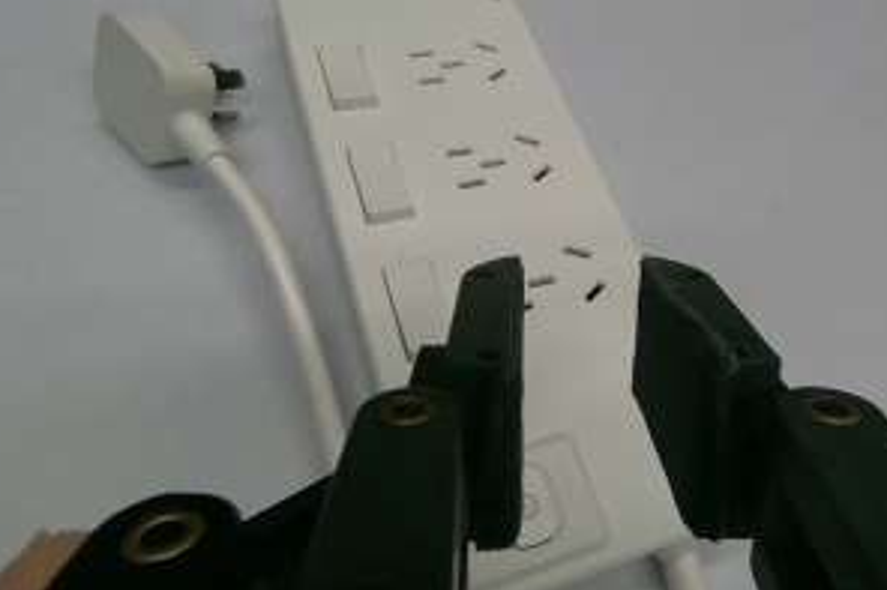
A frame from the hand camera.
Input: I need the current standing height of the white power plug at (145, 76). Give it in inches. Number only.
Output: 1.4
